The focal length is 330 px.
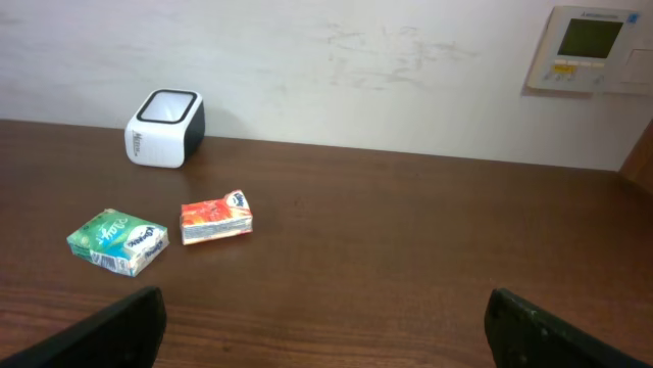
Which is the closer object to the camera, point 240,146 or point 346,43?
point 346,43

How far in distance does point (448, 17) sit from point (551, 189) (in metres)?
0.329

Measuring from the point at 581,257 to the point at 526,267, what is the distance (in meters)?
0.083

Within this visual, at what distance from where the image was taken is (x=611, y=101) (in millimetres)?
574

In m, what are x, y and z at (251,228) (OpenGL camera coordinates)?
(-0.086, -0.054, -0.395)

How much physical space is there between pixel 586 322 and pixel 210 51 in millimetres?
617

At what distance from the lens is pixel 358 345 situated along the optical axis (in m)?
0.272

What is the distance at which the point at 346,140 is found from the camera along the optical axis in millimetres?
632

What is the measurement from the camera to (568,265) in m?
0.381

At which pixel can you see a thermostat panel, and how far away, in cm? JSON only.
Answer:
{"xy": [590, 46], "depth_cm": 52.6}

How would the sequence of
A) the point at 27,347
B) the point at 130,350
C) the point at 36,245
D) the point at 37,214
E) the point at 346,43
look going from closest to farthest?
the point at 130,350 < the point at 27,347 < the point at 36,245 < the point at 37,214 < the point at 346,43

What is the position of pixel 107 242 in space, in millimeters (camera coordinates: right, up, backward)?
(-207, -57, -315)

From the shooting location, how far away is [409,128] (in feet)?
2.022

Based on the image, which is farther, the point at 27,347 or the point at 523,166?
the point at 523,166

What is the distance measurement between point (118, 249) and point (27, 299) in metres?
0.079

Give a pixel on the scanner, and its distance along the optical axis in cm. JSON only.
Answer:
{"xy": [163, 129], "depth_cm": 48.4}

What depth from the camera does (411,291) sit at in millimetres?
327

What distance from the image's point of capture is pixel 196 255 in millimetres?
350

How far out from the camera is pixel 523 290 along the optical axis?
1.118 ft
